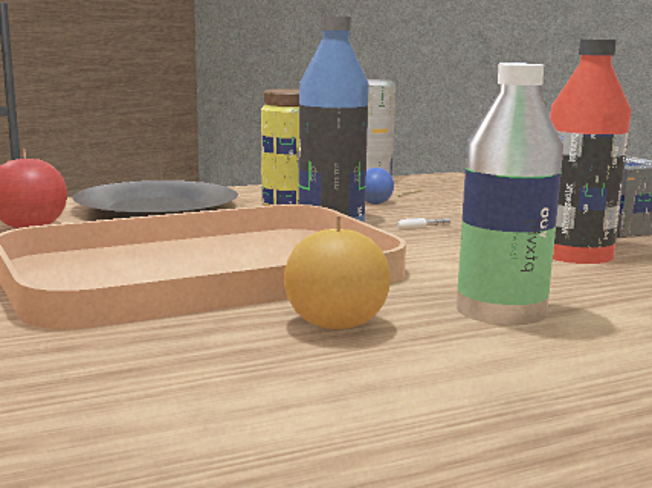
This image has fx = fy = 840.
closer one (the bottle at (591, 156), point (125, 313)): point (125, 313)
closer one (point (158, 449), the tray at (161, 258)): point (158, 449)
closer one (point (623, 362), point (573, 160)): point (623, 362)
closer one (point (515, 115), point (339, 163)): point (515, 115)
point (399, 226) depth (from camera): 86.4 cm
